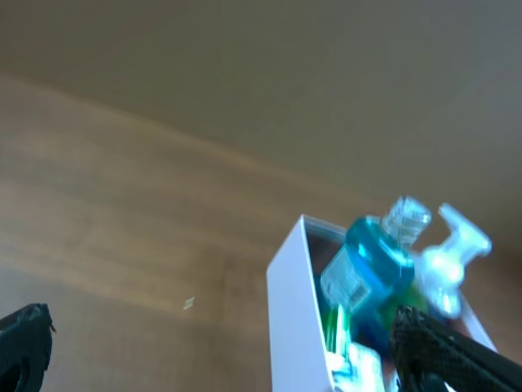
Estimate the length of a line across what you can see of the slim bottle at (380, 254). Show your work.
Physical size ≈ 12.5 cm
Endpoints: (347, 310), (414, 199)
Size in pixels = √((414 - 347)² + (310 - 199)²) = 130 px
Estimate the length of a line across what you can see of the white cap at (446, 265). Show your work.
Physical size ≈ 8.8 cm
Endpoints: (429, 302), (469, 221)
Size in pixels = √((469 - 429)² + (302 - 221)²) = 90 px
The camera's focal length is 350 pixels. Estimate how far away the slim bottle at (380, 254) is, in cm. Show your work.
Depth = focal length · physical size / size in pixels = 350 · 12.5 / 130 = 33.7 cm
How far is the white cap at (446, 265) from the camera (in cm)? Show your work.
Depth = focal length · physical size / size in pixels = 350 · 8.8 / 90 = 34.2 cm
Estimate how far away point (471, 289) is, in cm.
58.3
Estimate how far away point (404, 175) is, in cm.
67.4
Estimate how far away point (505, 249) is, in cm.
75.4
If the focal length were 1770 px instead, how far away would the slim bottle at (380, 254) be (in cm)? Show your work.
Depth = focal length · physical size / size in pixels = 1770 · 12.5 / 130 = 170.2 cm
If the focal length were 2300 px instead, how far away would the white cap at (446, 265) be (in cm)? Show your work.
Depth = focal length · physical size / size in pixels = 2300 · 8.8 / 90 = 224.9 cm
